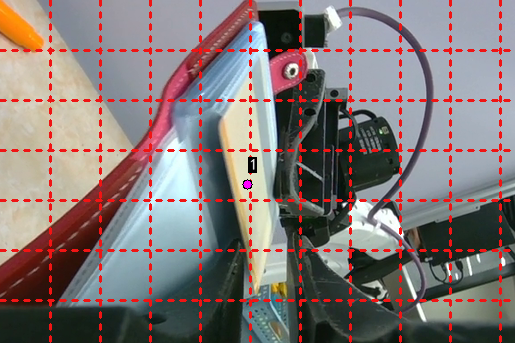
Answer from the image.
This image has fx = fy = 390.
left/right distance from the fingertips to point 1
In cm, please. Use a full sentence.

Lining my fingers up with point 1 takes a sideways move of 0.9 cm left.

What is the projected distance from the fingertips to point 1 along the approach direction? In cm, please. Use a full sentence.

Moving straight along its axis, the tool tip reaches the level of point 1 after 1.4 cm.

